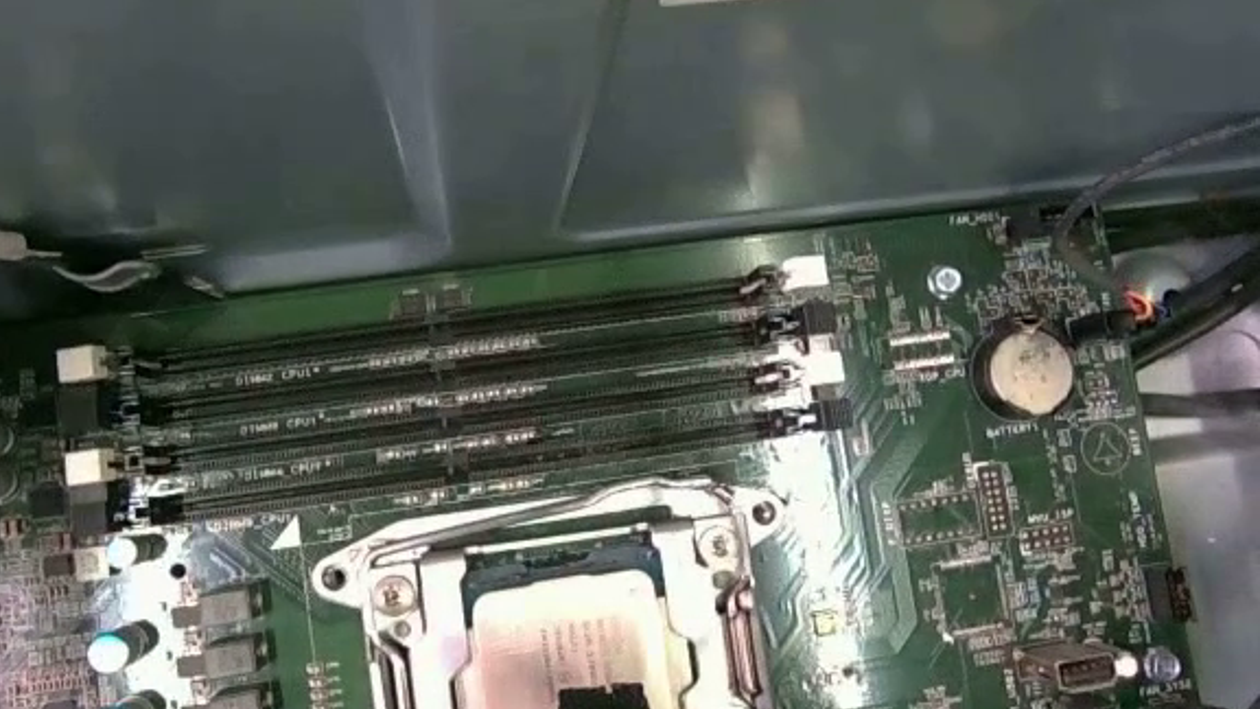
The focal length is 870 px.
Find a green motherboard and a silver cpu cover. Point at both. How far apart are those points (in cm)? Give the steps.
Green motherboard: at (970, 543), depth ~ 19.7 cm
Silver cpu cover: at (650, 602), depth ~ 18.1 cm
Offset in the image plane ~ 7.5 cm
Depth offset = 19.7 - 18.1 = 1.6 cm
Straight-line distance = sqrt(offset in the image plane**2 + depth offset**2) = sqrt(7.5**2 + 1.6**2) = 7.7 cm
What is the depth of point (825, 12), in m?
0.103
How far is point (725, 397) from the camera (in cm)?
19.3
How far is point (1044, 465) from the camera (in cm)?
20.0
